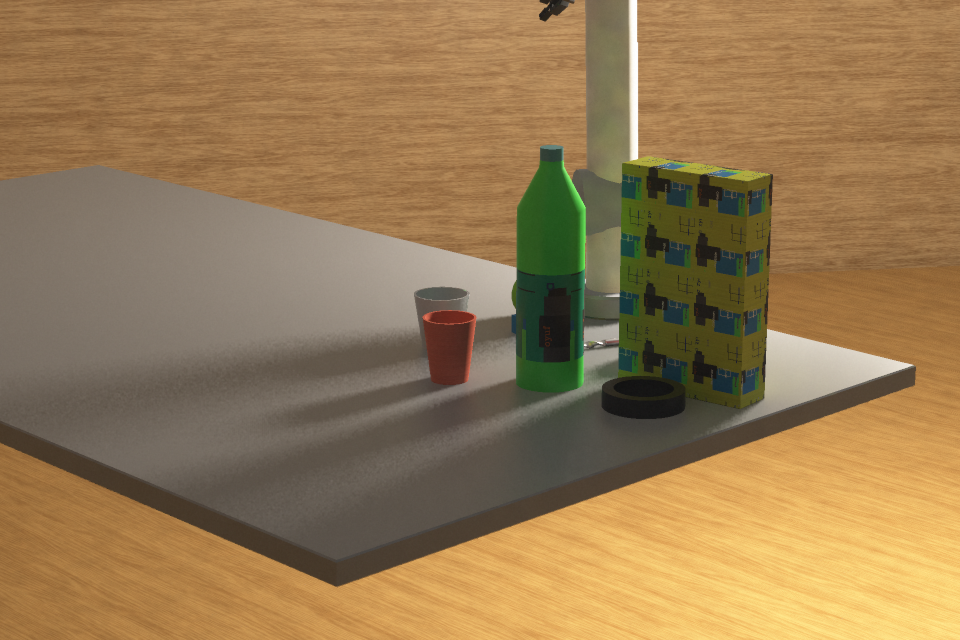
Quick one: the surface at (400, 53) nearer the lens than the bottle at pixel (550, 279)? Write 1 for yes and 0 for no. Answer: 0
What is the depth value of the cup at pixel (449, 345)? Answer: 275 centimetres
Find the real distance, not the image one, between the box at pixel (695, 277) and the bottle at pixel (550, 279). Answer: 18 centimetres
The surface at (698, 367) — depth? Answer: 270 centimetres
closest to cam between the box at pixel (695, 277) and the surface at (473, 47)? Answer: the box at pixel (695, 277)
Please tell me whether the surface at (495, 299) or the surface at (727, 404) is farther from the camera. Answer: the surface at (495, 299)
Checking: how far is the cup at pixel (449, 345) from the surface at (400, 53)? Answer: 341 centimetres
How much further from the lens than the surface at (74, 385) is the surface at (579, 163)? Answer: 347 centimetres
